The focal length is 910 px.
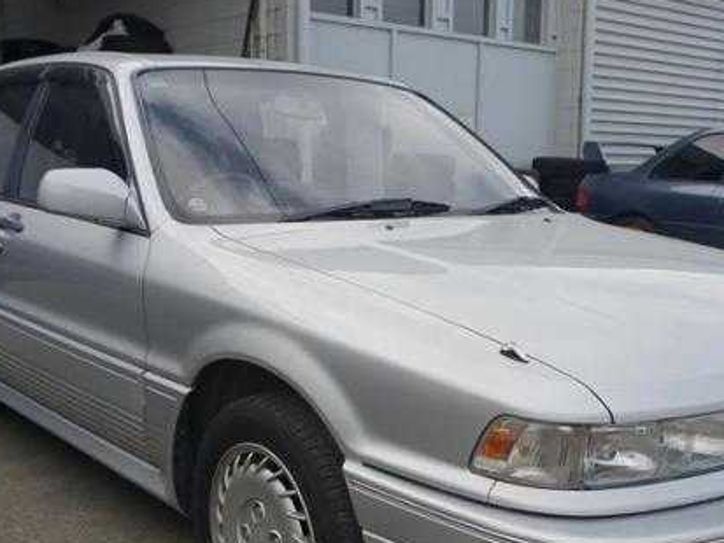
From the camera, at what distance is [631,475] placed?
181 cm

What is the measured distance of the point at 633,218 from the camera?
837 centimetres

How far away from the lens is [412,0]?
917 cm

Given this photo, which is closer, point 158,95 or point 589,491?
point 589,491

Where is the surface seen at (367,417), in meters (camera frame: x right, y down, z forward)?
(0.01, 0.32, 1.99)

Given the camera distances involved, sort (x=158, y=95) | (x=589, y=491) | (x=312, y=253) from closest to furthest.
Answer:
(x=589, y=491) → (x=312, y=253) → (x=158, y=95)

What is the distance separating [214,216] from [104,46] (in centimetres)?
638

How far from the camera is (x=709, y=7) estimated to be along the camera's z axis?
12.7 meters

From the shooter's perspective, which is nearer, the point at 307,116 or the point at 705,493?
the point at 705,493

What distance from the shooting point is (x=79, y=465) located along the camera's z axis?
3.79 meters

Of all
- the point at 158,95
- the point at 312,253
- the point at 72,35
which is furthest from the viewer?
the point at 72,35

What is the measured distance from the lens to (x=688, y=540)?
5.70 feet

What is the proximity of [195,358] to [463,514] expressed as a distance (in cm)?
98

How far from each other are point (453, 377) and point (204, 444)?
93 centimetres

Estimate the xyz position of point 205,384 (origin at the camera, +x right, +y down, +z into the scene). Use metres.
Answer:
(-0.43, 0.32, 2.56)

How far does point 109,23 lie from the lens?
897 cm

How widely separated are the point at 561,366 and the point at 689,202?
21.5 ft

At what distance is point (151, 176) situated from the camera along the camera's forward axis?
111 inches

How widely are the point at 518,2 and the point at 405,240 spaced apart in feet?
27.1

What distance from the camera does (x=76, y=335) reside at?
301 centimetres

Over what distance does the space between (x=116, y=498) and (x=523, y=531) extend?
7.10 ft

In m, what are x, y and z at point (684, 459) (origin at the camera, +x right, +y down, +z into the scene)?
(0.67, 0.39, 1.85)

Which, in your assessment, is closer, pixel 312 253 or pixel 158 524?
pixel 312 253
